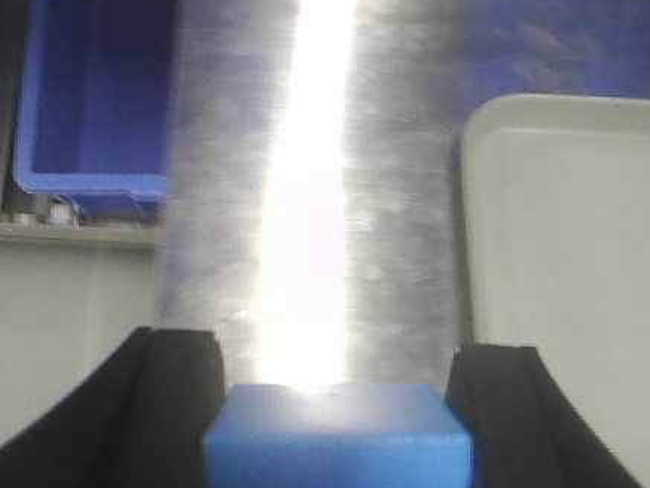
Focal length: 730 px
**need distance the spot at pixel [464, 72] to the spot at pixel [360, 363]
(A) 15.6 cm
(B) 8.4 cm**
(A) 15.6 cm

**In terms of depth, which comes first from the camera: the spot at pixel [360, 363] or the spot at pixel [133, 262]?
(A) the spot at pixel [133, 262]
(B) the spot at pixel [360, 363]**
(B) the spot at pixel [360, 363]

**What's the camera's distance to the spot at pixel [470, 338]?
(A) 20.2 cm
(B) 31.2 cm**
(B) 31.2 cm

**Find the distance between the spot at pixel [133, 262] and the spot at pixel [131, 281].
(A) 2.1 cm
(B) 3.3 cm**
(B) 3.3 cm

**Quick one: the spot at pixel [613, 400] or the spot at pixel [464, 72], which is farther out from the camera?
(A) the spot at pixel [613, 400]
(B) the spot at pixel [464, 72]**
(B) the spot at pixel [464, 72]

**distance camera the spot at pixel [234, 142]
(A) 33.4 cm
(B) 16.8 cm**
(A) 33.4 cm

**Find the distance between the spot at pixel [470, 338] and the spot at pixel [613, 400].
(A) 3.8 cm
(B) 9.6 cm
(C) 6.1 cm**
(C) 6.1 cm

